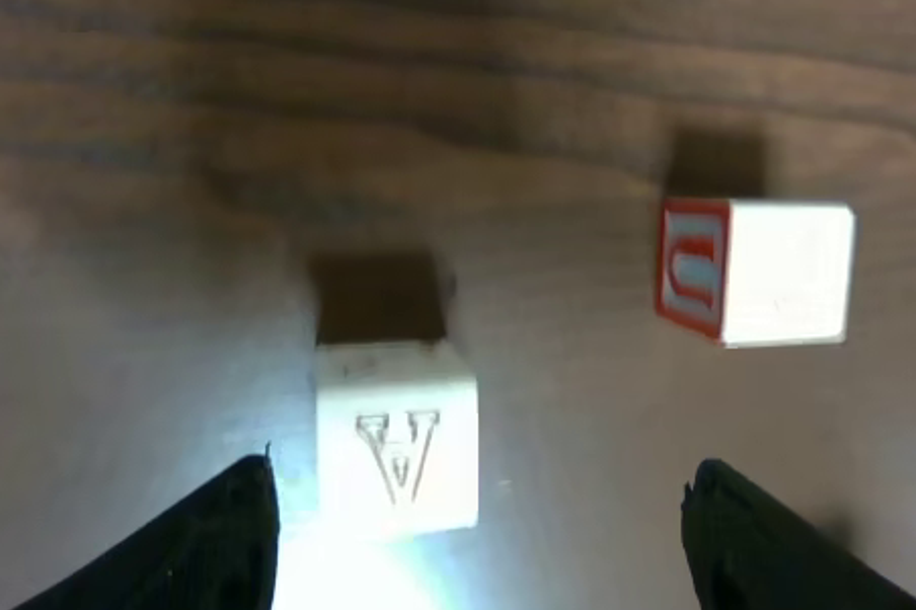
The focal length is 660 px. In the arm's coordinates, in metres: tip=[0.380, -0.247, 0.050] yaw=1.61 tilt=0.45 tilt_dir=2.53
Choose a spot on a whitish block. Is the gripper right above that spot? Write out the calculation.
Whitish block: at (394, 388)
Where the gripper would land: (436, 426)
Error right in the picture ≈ -0.008 m
Error up in the picture ≈ 0.007 m
Picture right, in the arm's axes = (cos(yaw), sin(yaw)) = (cos(1.61), sin(1.61)) = (-0.039, 0.999)
Picture up, in the arm's axes = (-sin(yaw), cos(yaw)) = (-0.999, -0.039)
Move = error right · picture right + error up · picture up = -0.008 · (-0.039, 0.999) + 0.007 · (-0.999, -0.039) = (-0.007, -0.008) m
New position = tip + move = (0.380, -0.247) + (-0.007, -0.008) = (0.373, -0.255) m
Distance to move = √((-0.007)² + (-0.008)²) = 0.011 m
Lined up (within 0.02 m)? 0.011 < 0.02, so yes
